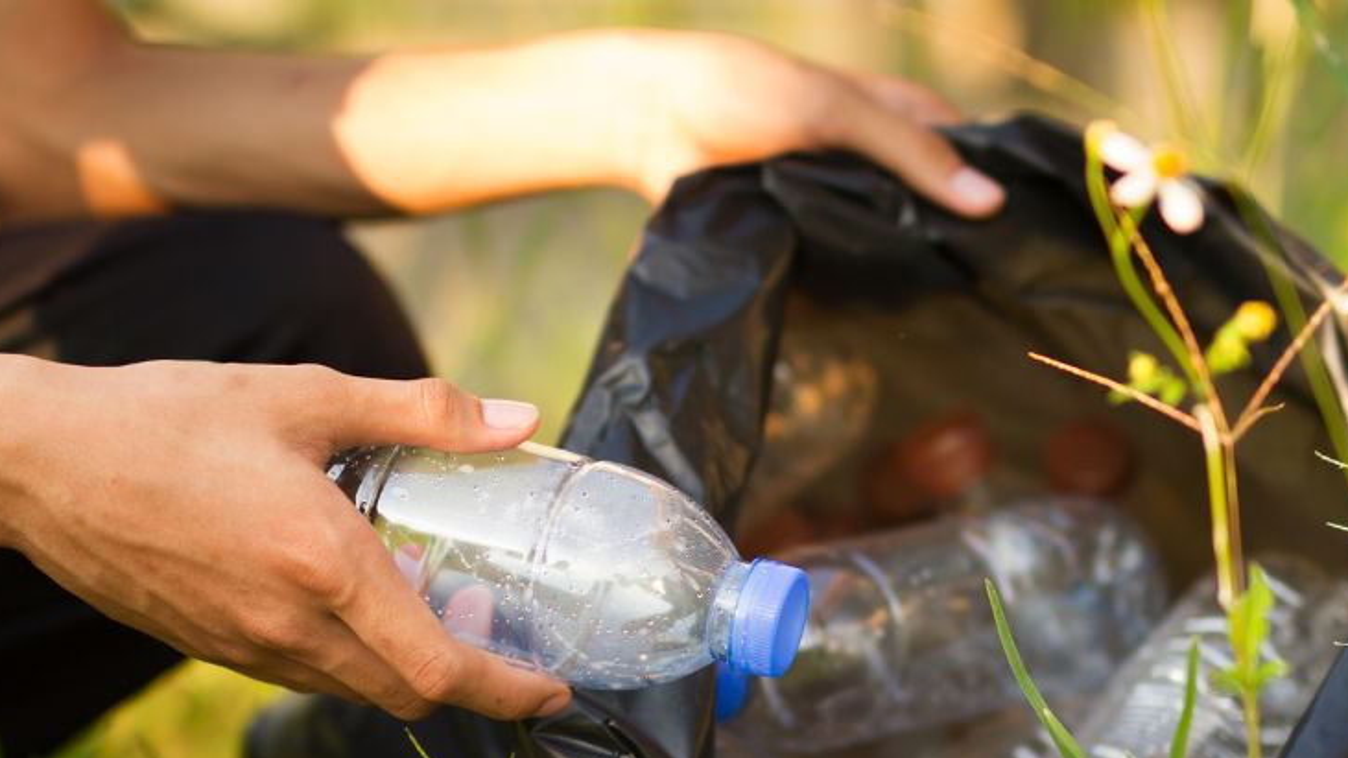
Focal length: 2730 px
Which object, the blue bottle cap at (768,618) or the bottle inside bag at (946,622), has more distance to the camera? Reply in plain English.
Between the blue bottle cap at (768,618) and the bottle inside bag at (946,622), the more distant from the lens is the bottle inside bag.
How broad is the plastic water bottle at (574,565) in centimetres? Reply in plain English.
The breadth of the plastic water bottle at (574,565) is about 6.3 cm.
How far is the bottle inside bag at (946,622) located from the blue bottle cap at (768,618) in centimetres? Reply in plain English.
The distance separating the bottle inside bag at (946,622) and the blue bottle cap at (768,618) is roughly 24.8 cm.
From this photo, how wide is the bottle inside bag at (946,622) in centimetres? Reply in plain English.
A gripper closing on the bottle inside bag at (946,622) needs an opening of about 7.0 cm.
